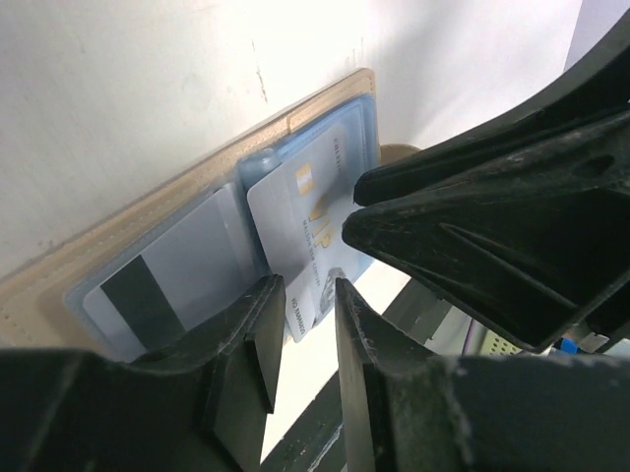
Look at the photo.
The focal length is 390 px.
> In this photo, does the point at [63, 149] lie less than 5 centimetres from the point the shot was taken from?
No.
> For this photo, is the point at [231, 119] or the point at [117, 186] closer to the camera?
The point at [117, 186].
> what depth is the point at [410, 292] at
Don't use digits.
Thirty-two centimetres.
> Which is the far one, the point at [414, 301] or the point at [498, 283]?
The point at [414, 301].
> What is the depth value of the point at [551, 220]? Don't use digits.
Twelve centimetres.
